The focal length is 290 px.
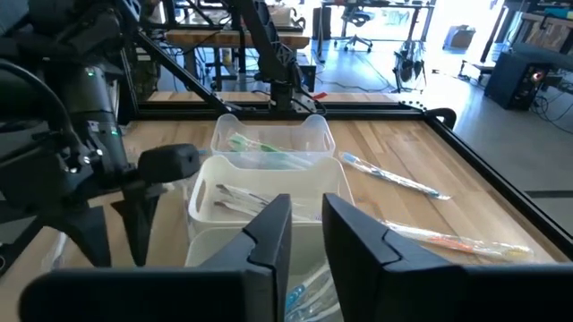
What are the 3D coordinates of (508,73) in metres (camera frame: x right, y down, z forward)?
(2.267, -0.861, 2.946)

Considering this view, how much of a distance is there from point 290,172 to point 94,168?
25.7 cm

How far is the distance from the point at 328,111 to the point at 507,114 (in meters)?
3.037

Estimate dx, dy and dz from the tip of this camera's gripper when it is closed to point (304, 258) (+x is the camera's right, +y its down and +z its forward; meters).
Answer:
(0.012, 0.097, 0.229)

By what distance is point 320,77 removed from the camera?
3.429 metres

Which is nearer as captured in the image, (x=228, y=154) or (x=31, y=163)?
(x=31, y=163)

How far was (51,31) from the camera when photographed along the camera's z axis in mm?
256

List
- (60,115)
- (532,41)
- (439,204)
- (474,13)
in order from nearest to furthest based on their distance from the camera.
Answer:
(60,115)
(439,204)
(532,41)
(474,13)

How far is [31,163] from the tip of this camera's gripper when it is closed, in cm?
22.0

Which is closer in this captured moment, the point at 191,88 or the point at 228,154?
the point at 228,154

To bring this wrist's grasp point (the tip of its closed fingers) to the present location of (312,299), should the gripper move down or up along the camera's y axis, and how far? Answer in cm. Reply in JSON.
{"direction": "down", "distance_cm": 12.5}

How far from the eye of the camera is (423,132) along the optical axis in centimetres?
68.6

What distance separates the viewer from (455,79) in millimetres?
3769

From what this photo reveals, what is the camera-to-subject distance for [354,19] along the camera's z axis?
13.819 ft

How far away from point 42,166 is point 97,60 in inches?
4.67

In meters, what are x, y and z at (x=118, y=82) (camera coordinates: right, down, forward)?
(-0.363, -0.165, 0.634)

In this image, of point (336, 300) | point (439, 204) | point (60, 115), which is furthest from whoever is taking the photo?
point (439, 204)

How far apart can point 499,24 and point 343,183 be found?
4.224 meters

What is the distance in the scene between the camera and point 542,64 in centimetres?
274.3

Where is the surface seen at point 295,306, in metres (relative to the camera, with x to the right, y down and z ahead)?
(0.011, 0.146, 0.288)

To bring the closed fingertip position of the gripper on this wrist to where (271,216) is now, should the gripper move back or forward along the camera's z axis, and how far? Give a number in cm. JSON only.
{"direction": "back", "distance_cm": 2.5}

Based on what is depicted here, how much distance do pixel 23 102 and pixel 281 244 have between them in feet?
0.881

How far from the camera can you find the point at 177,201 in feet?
1.503

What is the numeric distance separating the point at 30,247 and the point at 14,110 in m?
0.242

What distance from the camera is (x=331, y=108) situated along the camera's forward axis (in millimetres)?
752

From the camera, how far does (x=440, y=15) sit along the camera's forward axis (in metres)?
3.930

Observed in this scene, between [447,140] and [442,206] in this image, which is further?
[447,140]
